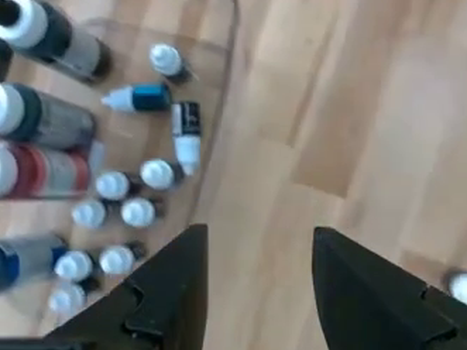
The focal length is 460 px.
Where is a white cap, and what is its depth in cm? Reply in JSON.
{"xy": [74, 266], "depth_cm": 29.1}
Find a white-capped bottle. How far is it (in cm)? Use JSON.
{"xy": [117, 258], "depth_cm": 29.1}
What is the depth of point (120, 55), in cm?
33.9
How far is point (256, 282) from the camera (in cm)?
31.1
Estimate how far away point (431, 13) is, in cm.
29.9
